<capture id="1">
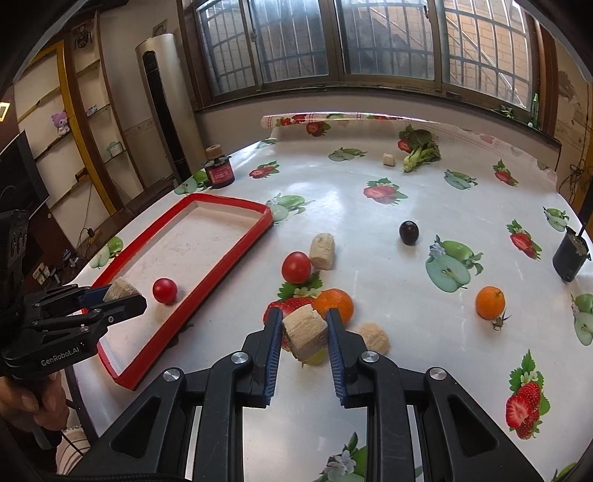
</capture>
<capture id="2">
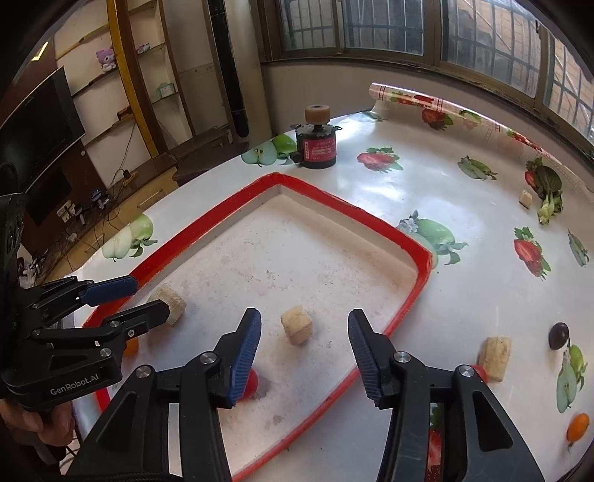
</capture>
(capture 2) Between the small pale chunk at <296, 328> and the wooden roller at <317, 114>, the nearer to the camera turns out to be the small pale chunk.
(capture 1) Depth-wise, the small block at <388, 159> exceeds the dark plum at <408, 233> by 17 cm.
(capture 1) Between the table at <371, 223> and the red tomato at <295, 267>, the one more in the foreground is the red tomato.
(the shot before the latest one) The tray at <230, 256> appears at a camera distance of 26 cm.
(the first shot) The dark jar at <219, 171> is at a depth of 43 cm.
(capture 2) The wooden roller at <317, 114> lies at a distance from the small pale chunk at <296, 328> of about 26 cm.
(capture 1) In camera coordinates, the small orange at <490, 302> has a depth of 16 cm.
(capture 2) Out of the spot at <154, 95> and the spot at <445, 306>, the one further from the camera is the spot at <154, 95>.
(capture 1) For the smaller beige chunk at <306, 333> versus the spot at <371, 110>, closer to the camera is the smaller beige chunk at <306, 333>.
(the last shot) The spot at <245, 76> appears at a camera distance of 131 cm.
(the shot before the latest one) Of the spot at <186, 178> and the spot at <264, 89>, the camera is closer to the spot at <264, 89>.
